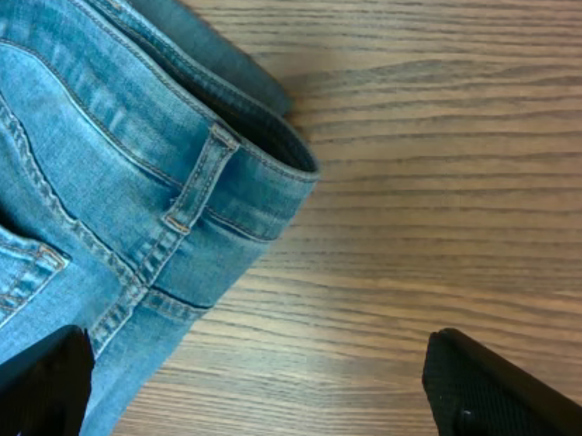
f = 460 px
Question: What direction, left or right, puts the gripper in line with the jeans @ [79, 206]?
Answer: Left.

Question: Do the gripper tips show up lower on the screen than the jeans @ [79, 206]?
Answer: Yes.

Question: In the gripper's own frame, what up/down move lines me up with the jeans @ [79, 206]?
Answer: 44 millimetres down.

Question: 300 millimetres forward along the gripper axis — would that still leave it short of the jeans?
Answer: No.

